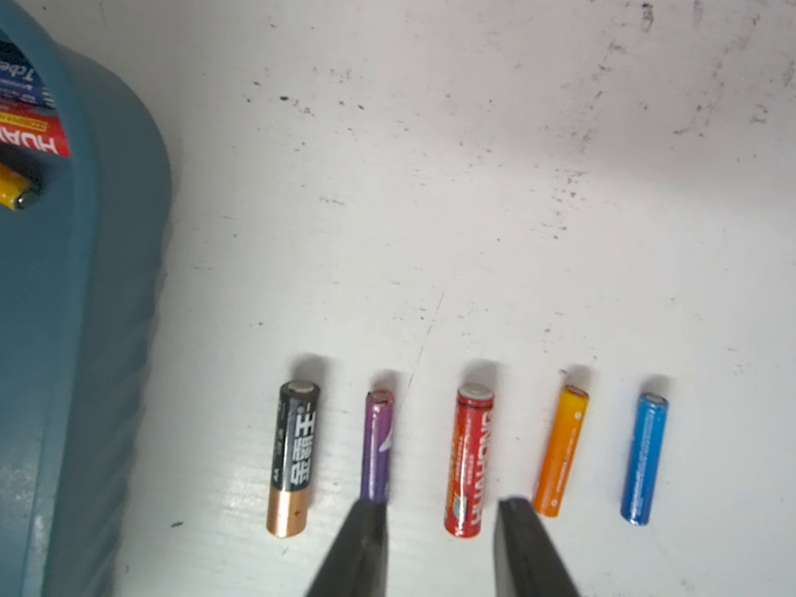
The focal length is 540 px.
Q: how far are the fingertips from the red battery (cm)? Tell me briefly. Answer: 9.2 centimetres from the fingertips.
